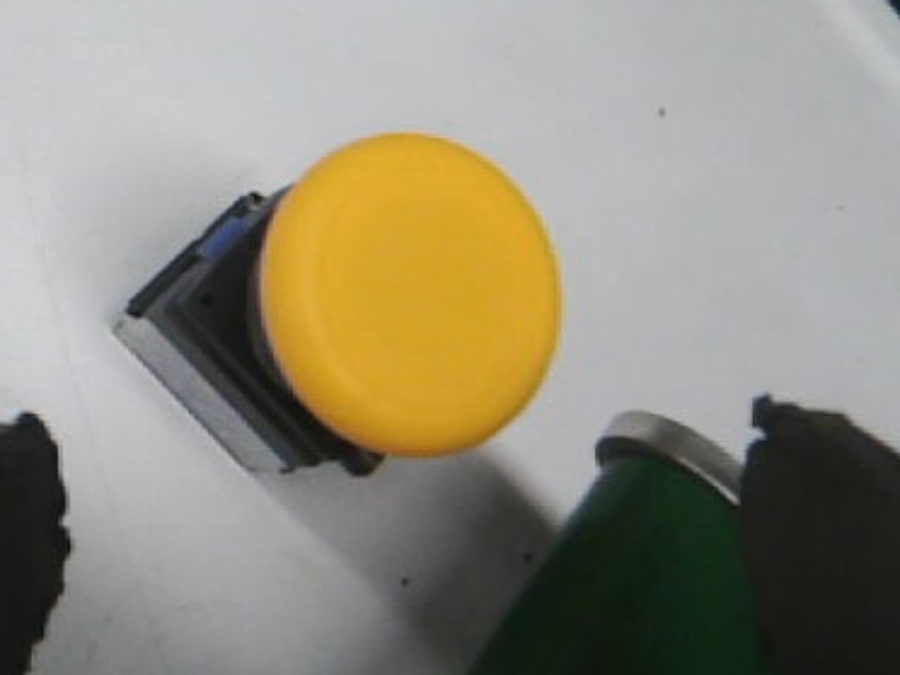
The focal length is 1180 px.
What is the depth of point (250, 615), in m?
0.195
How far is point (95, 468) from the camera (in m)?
0.193
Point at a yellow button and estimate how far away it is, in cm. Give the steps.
Location: (407, 262)
Edge pixels: (408, 136), (408, 453)
Apparent size = 453 − 136 = 317 px
Physical size ≈ 3.8 cm
Depth = focal length × physical size ÷ apparent size = 1180 × 3.8 ÷ 317 = 14.1 cm
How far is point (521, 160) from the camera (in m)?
0.240
